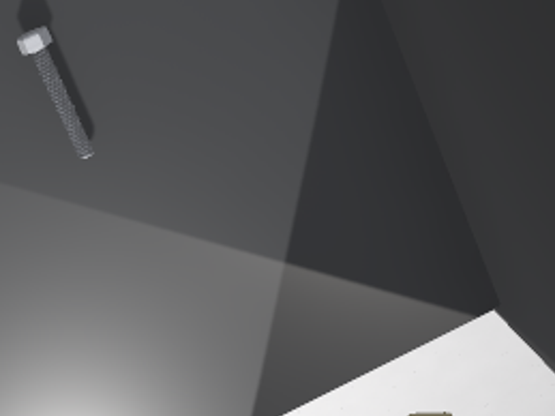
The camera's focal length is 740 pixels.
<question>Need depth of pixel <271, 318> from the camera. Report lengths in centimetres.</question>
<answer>30.5 cm</answer>
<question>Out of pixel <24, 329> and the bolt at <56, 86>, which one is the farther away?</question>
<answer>pixel <24, 329></answer>
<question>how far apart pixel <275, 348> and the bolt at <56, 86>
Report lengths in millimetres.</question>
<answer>140 mm</answer>
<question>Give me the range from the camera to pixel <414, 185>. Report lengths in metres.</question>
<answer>0.297 m</answer>
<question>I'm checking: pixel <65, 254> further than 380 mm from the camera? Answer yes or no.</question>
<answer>no</answer>
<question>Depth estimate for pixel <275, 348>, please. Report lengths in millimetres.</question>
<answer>311 mm</answer>
